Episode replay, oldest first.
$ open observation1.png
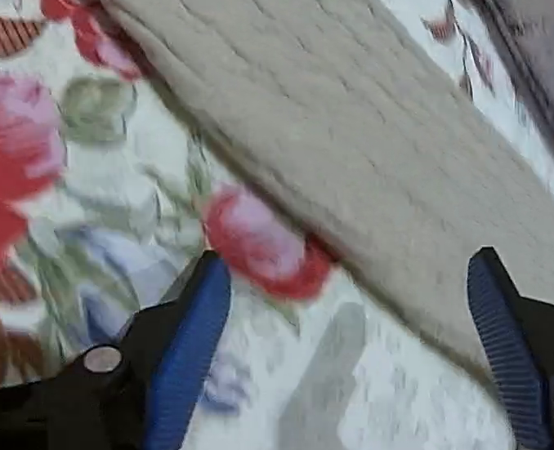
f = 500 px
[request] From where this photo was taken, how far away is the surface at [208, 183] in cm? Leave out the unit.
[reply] 14.2
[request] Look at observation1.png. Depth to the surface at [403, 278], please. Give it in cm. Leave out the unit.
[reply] 17.7
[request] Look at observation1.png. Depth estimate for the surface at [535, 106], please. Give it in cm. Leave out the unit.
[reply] 30.1
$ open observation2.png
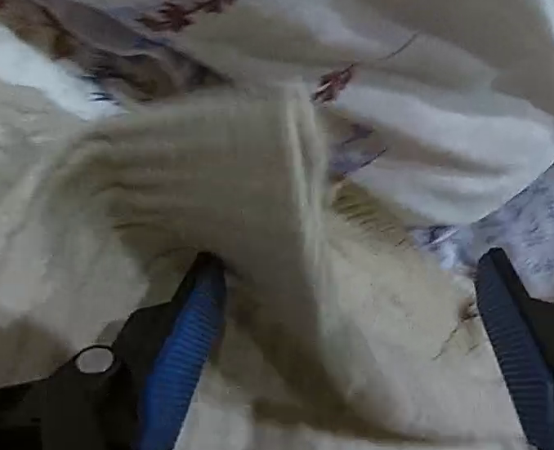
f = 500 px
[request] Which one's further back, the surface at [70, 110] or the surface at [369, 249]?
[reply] surface at [369, 249]
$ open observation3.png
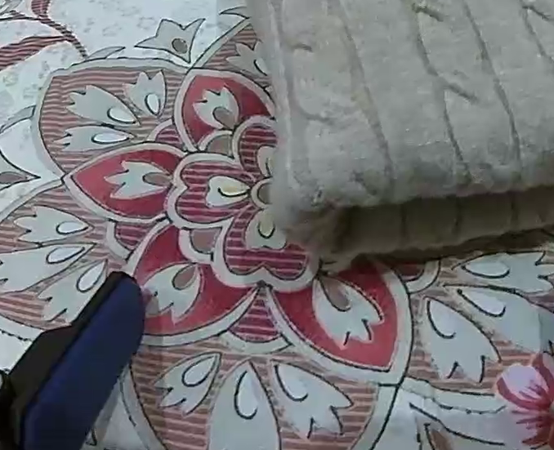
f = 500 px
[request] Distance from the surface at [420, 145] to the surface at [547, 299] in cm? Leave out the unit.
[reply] 5.3
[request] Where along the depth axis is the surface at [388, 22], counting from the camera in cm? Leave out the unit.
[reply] 10.0
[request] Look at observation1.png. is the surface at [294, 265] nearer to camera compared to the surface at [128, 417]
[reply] no
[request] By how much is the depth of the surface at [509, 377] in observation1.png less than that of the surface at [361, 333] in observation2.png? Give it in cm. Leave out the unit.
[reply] 15.5
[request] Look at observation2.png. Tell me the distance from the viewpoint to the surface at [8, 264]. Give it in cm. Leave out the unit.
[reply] 12.2
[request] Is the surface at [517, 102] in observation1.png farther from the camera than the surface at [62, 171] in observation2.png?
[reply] yes
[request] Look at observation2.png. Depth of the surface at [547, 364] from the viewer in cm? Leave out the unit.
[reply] 7.7
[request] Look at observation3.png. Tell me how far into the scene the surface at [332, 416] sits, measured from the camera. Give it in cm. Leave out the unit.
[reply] 10.4
